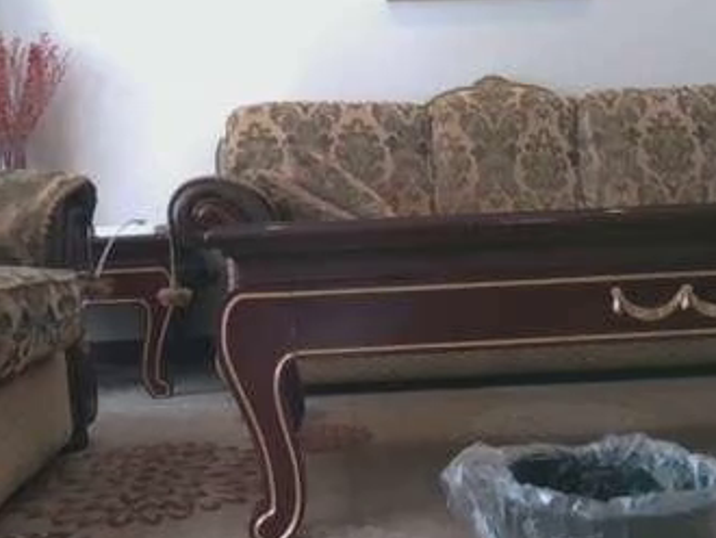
Find the distance between the spot at pixel <708, 42> and the camera. In feet, please. Roughly is fine.
12 feet.

How far from the spot at pixel <552, 152> is the spot at pixel <597, 523>, in feet? Roughly is fine.
9 feet.

Which has more distance from the camera: the spot at pixel <597, 523> or the spot at pixel <352, 463>?
The spot at pixel <352, 463>.

How big is the depth gap between the spot at pixel <552, 152> and the spot at pixel <647, 378>, in feet? Roughly is fine.
2 feet.

